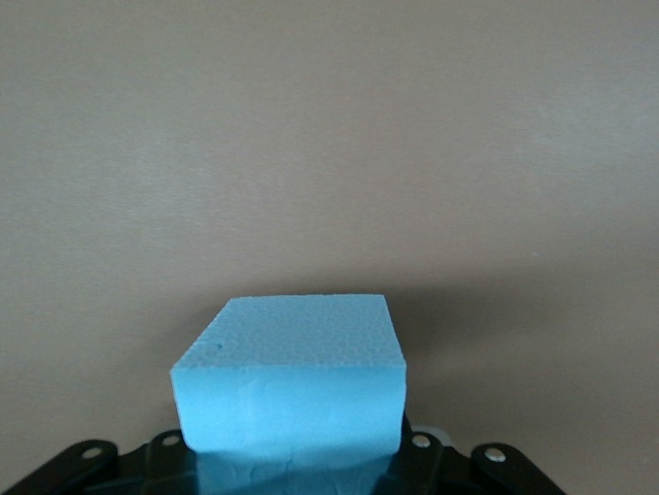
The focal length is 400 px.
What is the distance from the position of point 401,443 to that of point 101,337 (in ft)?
0.400

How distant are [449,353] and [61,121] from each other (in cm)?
18.0

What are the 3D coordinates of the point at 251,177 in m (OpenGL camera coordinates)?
(-0.031, 0.029, -0.155)

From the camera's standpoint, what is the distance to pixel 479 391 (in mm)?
170

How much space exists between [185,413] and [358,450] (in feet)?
0.154

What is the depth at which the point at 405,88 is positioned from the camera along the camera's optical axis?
0.518 feet

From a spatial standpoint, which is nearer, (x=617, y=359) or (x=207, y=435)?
(x=207, y=435)

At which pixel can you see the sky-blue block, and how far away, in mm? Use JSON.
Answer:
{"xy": [293, 383], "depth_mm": 103}

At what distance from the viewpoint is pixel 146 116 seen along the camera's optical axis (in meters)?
0.151

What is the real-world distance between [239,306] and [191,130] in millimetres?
70

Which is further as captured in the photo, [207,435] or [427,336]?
[427,336]

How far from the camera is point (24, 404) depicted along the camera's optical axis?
0.508 ft

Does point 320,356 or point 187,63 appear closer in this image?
point 320,356

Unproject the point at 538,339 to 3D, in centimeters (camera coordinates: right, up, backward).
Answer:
(8.8, -3.8, -17.1)

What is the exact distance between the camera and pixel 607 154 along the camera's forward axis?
6.63 inches

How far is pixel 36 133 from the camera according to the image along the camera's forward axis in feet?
0.497

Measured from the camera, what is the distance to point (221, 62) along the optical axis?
15.1cm

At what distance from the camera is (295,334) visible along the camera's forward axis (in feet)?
0.406
